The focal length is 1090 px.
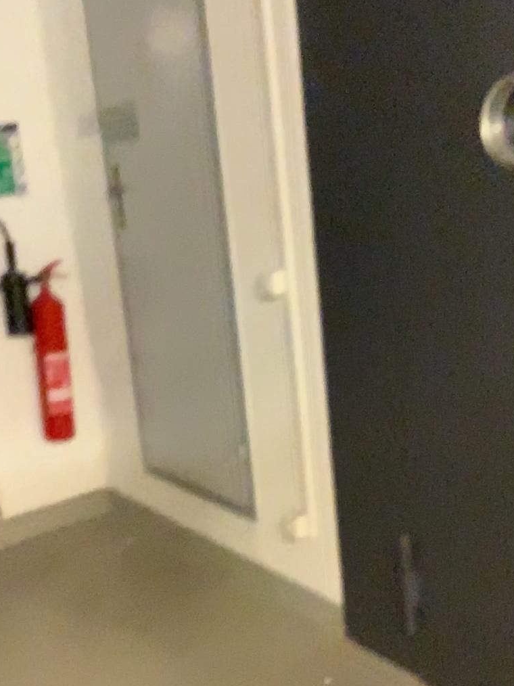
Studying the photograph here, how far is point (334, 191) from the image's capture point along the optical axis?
3.05 meters

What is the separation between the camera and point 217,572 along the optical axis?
3.95 metres

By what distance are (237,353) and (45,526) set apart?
1.43m

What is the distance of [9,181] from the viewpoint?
4452mm

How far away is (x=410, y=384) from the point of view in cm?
290

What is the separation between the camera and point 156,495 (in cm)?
433

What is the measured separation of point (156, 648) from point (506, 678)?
1216 millimetres

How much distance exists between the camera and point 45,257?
15.2 feet

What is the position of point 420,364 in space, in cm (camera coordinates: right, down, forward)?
(43, 6, 286)

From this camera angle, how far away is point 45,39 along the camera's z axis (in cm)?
447

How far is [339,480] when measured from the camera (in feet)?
10.8

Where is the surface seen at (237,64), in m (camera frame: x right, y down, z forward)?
(-0.06, -0.83, 3.34)

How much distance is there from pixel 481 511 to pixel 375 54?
3.87 ft

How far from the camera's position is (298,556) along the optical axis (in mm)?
3620

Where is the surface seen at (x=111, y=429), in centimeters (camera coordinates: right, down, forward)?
(-60, 36, 448)
